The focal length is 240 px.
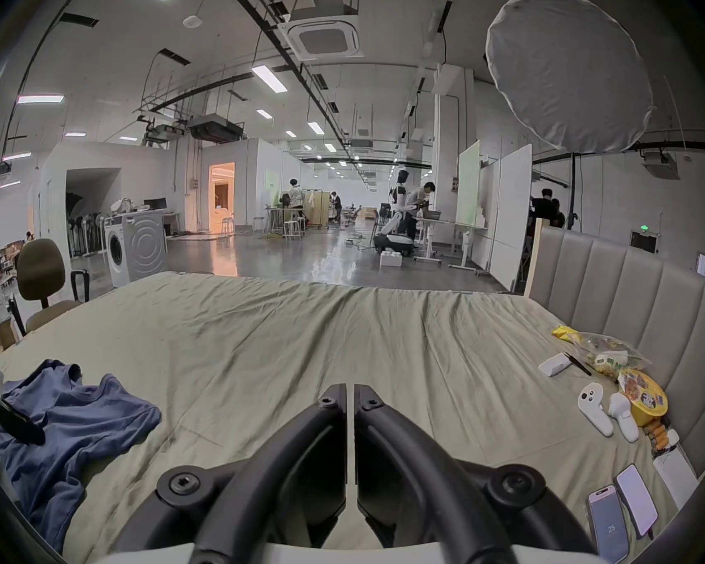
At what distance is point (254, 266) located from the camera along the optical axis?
11.187ft

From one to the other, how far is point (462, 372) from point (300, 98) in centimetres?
774.7

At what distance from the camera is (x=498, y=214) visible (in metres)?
2.861

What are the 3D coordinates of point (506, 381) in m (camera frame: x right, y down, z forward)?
(0.338, 0.217, 0.415)

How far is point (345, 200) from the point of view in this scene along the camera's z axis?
22.871 feet

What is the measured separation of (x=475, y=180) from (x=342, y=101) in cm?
537.8

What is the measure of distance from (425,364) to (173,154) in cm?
867.7

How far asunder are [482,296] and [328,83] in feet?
24.161

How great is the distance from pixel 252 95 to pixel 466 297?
308.94 inches

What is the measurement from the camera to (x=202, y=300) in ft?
2.401

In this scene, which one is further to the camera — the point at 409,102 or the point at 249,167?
the point at 249,167

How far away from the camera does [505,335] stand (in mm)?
608

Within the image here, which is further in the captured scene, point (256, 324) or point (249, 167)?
point (249, 167)

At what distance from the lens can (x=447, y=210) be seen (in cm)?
523.9

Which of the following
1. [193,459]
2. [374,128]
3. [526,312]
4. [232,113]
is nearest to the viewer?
[193,459]

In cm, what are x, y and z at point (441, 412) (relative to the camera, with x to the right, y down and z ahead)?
(15.7, 22.7, 35.3)

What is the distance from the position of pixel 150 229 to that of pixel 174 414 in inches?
103.71

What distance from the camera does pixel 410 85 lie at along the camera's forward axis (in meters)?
4.934

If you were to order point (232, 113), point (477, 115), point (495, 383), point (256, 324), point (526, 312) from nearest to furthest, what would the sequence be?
point (495, 383) → point (256, 324) → point (526, 312) → point (477, 115) → point (232, 113)

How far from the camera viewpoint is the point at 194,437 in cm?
25.2

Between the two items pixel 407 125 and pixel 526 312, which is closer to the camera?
pixel 526 312

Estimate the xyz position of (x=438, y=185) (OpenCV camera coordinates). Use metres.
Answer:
(2.099, -2.340, 5.195)

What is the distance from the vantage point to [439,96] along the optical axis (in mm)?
4593
